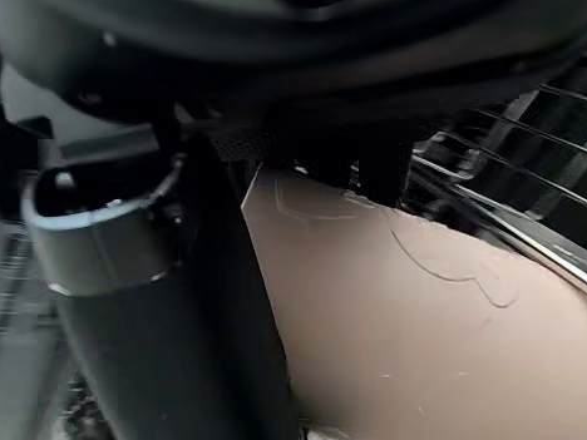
1. Can you tell how far point (256,136) is from the camera? Report lengths in cm. A rough figure will do.
7 cm.
2. What depth would a depth sensor at the camera report for point (514,75)? Report lengths in cm. A rough figure will do.
6 cm.
3. What depth would a depth sensor at the camera report for point (162,258)? Report lengths in cm. A rough figure will do.
5 cm.
4. depth of point (396,228)
Report lengths in cm. A rough figure will do.
9 cm.
5. I want to know how far point (428,295) is from the camera. Report lengths in cm. A rough figure will do.
9 cm.
